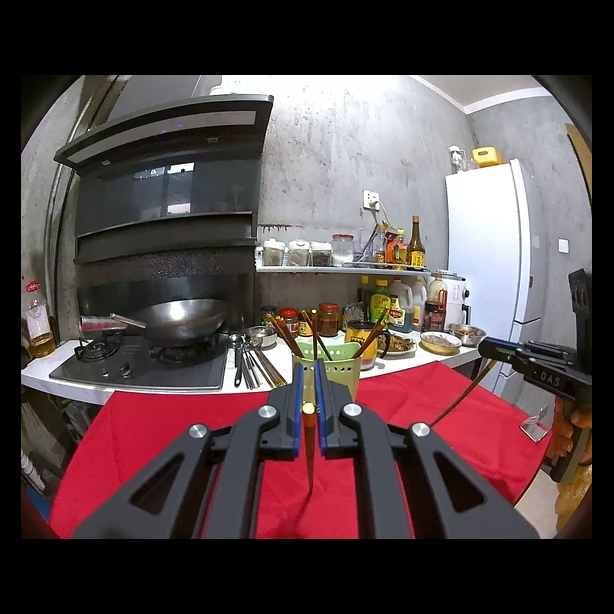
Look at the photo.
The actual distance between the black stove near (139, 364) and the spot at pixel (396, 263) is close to 1072 mm.
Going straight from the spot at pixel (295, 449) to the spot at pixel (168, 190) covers 927 mm.
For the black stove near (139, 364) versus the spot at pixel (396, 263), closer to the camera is the black stove near (139, 364).
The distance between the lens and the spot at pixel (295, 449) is 64 mm.
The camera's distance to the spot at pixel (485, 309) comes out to 842 mm.
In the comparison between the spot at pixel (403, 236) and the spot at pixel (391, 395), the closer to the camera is the spot at pixel (391, 395).
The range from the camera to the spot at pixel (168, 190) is 622 mm.
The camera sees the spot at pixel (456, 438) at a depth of 309 mm.
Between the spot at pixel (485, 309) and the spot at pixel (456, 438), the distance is 855 mm.
